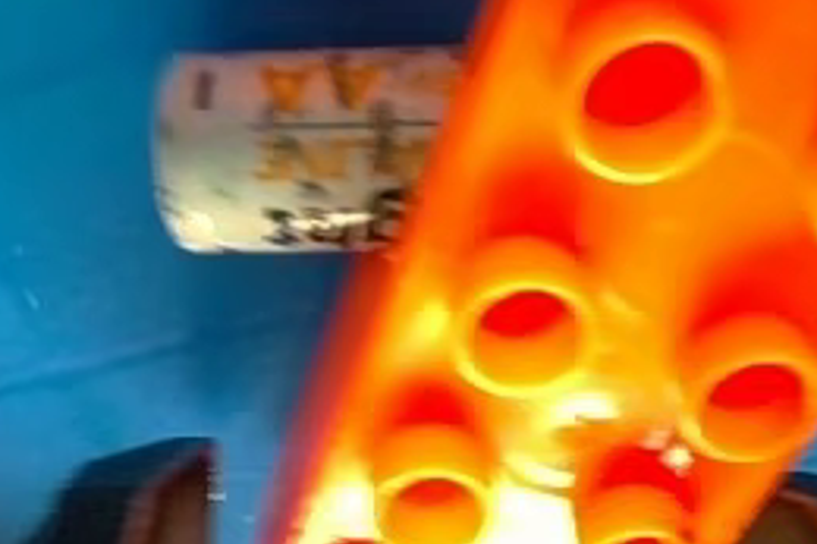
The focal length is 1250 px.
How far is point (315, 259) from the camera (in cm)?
11.3
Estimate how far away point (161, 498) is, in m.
0.104
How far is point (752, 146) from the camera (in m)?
0.074
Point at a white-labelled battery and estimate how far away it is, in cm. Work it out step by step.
Position in the image: (281, 149)
Edge pixels: (306, 51), (306, 249)
Size in pixels = 249 - 51 = 198 px
Real size: about 1.5 cm
Distance from the camera = focal length * real size / size in pixels = 1250 * 1.5 / 198 = 9.5 cm
